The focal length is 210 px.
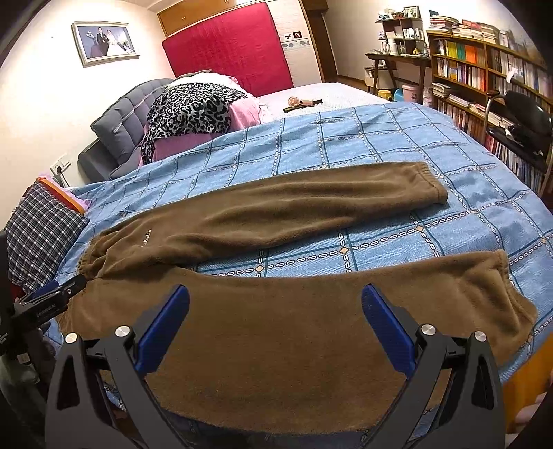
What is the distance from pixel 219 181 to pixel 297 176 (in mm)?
230

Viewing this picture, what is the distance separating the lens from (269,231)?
360 mm

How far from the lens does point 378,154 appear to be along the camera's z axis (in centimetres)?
45.6

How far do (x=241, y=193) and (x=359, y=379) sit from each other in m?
0.42

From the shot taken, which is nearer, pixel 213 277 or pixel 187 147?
pixel 213 277

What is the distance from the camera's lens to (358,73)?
346.8 cm

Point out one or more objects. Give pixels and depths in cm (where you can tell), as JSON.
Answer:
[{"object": "blue checked bedspread", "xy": [346, 149], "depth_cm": 51.2}, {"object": "dark chair", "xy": [522, 121]}, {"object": "small fan", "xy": [297, 102], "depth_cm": 145.8}]

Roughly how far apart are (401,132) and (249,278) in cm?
58.0

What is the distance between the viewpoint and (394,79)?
2.35 meters

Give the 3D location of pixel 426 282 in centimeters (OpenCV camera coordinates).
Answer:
(18.3, 6.7, 20.0)

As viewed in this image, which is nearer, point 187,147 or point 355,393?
point 355,393

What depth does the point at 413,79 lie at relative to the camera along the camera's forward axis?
1.94 meters

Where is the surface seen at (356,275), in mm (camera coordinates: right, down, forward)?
(100, 60, 241)

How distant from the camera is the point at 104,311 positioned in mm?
302

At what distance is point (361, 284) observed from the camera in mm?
231

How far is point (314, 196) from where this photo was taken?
403mm

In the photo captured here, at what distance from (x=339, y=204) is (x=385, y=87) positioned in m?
3.45

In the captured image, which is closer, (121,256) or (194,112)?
(121,256)
